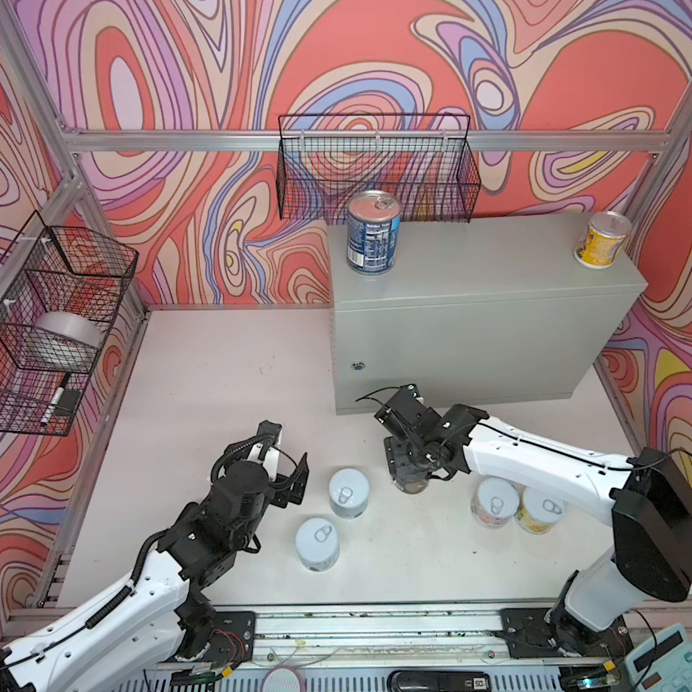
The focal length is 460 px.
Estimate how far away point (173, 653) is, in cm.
62.0
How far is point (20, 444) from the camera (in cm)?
80.9
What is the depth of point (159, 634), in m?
0.595
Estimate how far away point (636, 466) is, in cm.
47.7
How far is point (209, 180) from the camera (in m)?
1.013
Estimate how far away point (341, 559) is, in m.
0.829
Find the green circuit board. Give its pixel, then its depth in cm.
(183, 684), 72.1 cm
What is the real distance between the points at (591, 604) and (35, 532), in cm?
90.9
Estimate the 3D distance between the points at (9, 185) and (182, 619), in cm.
75.4
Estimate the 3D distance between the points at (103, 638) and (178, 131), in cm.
86.6
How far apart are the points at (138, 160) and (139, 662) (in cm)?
89.6
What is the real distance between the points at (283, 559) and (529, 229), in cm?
77.0
